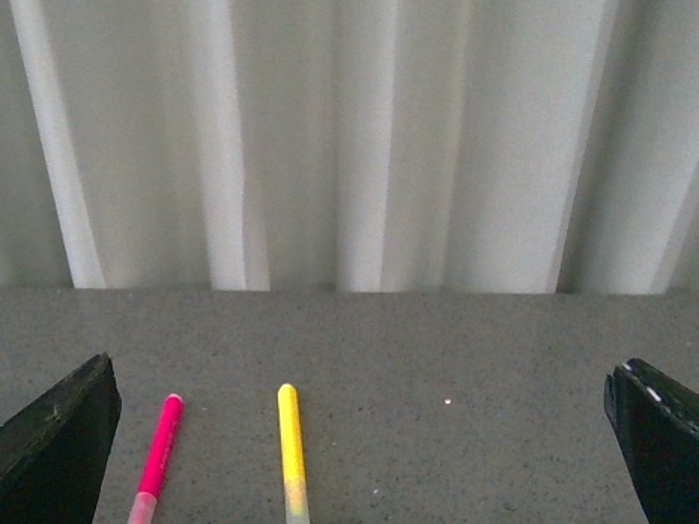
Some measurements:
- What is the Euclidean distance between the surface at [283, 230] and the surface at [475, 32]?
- about 27.5 cm
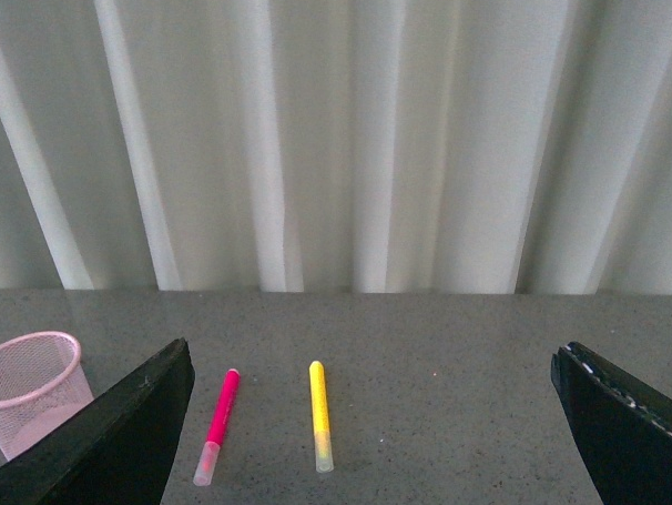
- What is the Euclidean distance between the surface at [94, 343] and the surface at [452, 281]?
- about 50.4 cm
